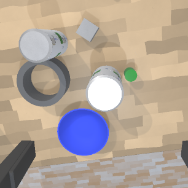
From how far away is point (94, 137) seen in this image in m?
0.514

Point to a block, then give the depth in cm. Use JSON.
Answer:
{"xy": [87, 30], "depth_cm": 42.4}

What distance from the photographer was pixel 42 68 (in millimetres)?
485

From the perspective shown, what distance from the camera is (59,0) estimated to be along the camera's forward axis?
1.459 ft

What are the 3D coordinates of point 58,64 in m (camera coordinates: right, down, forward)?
(-0.072, -0.061, 0.447)

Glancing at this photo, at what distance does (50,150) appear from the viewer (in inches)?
21.21

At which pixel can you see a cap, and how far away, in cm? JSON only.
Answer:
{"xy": [130, 74], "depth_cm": 44.1}

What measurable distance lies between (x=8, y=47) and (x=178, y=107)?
1.323 ft

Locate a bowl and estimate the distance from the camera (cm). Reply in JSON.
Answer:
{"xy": [83, 131], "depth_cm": 51.4}

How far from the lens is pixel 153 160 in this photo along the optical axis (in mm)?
1414

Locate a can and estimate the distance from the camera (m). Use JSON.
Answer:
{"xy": [105, 89], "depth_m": 0.361}

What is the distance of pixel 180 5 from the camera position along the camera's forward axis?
1.400 feet

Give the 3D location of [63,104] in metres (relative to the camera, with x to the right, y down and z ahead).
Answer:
(-0.070, 0.024, 0.504)

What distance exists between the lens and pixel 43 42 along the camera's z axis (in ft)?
1.104

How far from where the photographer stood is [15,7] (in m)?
0.455
